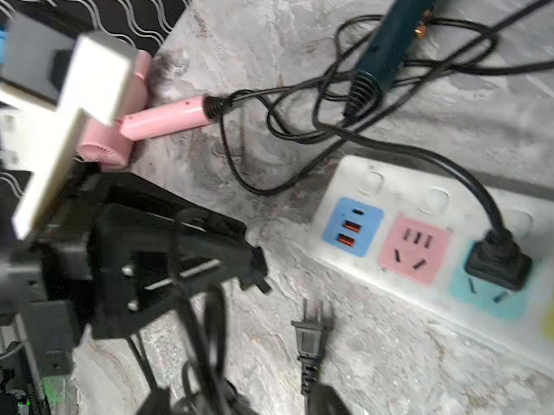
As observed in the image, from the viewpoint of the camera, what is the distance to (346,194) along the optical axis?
26.5 cm

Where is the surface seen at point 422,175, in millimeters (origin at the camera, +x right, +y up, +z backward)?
(93, 20, -245)

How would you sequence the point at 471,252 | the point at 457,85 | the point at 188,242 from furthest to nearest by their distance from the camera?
the point at 457,85
the point at 471,252
the point at 188,242

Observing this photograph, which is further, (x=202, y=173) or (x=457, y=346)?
(x=202, y=173)

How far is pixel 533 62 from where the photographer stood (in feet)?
0.878

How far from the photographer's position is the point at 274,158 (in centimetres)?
35.2

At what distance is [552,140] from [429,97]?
0.086 metres

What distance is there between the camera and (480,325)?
19.9cm

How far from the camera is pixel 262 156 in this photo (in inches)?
14.19

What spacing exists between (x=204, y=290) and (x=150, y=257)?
3.4cm

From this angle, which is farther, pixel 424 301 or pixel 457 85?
pixel 457 85

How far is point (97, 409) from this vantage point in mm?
344

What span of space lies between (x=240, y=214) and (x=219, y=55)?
8.98 inches

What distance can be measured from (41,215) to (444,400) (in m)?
0.234

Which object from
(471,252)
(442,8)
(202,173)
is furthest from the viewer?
(202,173)

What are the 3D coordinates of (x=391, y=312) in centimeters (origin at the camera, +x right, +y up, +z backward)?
(7.5, -6.5, -25.1)

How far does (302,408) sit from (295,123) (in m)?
0.231

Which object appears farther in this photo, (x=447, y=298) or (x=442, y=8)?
(x=442, y=8)

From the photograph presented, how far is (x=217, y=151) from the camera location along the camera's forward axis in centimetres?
39.6

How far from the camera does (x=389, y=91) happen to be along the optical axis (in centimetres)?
31.5

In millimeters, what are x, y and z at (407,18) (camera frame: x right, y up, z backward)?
(99, 137, -288)

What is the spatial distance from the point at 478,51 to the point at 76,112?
29.2 cm

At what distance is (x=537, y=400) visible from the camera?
0.202 meters
